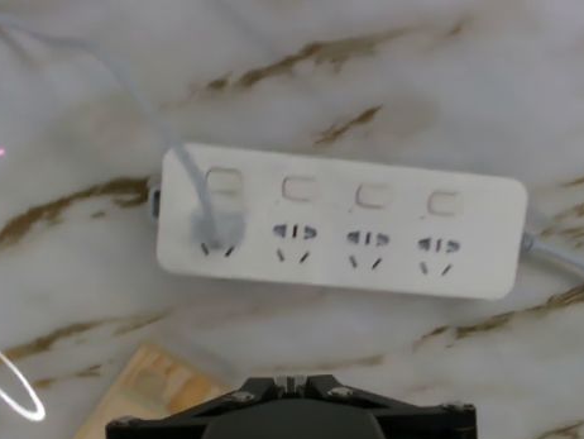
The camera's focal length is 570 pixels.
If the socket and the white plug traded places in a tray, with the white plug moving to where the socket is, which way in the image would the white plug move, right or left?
right
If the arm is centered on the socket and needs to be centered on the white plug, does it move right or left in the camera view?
left
